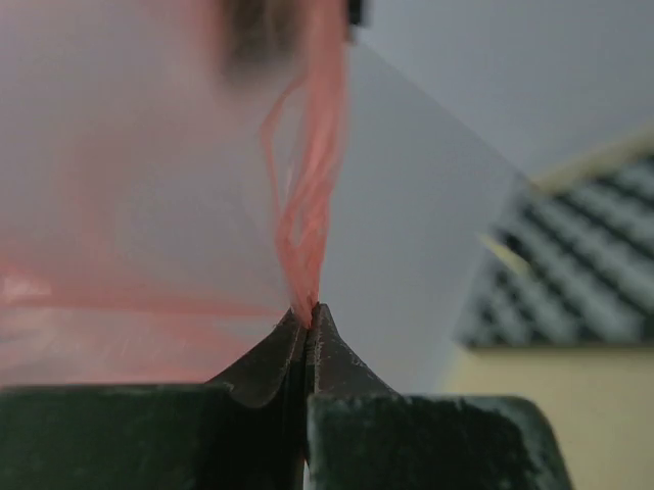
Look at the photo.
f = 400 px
The estimated depth of the spot at pixel (635, 428) from the camera is 34.4 cm.
Along the camera's viewing axis, the spot at pixel (509, 69) is 67.9 cm out.
Comparing the spot at pixel (429, 321) with the spot at pixel (503, 388), the nearer to the camera is the spot at pixel (503, 388).
From the viewpoint of this photo, the spot at pixel (351, 186) is 73.4 cm away.
The spot at pixel (567, 77) has a depth from the camera of 63.9 cm.
The range from the camera to the spot at pixel (382, 102) is 79.4 cm.
Straight-line distance, the spot at pixel (503, 388) to the spot at pixel (429, 321): 24.3 cm.
